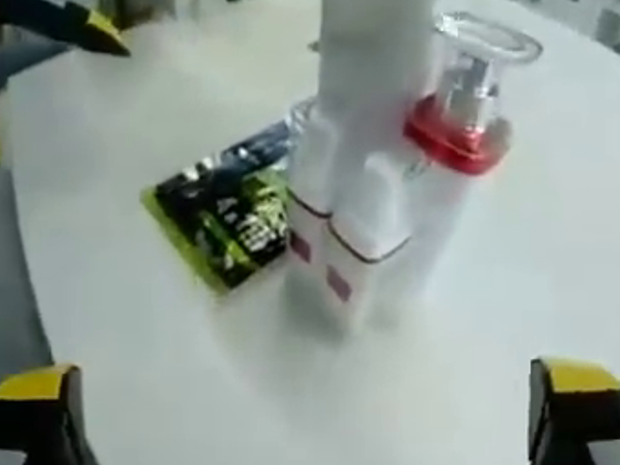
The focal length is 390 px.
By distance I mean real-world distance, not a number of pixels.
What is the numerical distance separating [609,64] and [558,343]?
754 millimetres

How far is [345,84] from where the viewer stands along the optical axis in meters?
0.157

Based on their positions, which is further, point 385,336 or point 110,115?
point 110,115

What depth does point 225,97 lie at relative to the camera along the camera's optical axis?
0.378 m

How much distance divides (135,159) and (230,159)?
0.283ft

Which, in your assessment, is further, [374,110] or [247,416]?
[247,416]

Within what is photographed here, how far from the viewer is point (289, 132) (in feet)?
1.104

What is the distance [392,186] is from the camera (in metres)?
0.132

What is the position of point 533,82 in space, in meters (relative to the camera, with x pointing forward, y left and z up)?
(0.457, -0.322, 0.208)

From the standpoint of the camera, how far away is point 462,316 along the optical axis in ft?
0.737

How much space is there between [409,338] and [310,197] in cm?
11.0

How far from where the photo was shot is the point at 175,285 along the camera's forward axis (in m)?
0.231

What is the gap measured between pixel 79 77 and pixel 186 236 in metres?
0.339

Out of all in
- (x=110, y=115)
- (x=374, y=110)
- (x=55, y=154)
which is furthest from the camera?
(x=110, y=115)

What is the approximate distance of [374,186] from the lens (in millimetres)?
134

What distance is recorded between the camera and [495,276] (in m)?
0.245

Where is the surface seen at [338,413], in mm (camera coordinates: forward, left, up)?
(186, -15, -94)

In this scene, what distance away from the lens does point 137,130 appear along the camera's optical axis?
1.105 feet

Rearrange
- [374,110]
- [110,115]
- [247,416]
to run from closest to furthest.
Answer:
1. [374,110]
2. [247,416]
3. [110,115]

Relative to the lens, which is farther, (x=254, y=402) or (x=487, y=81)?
(x=254, y=402)

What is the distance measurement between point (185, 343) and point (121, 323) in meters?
0.044

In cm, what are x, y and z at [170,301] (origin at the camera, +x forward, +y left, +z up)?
(22.3, 8.5, -4.3)

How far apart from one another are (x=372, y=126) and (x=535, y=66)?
54.2 centimetres
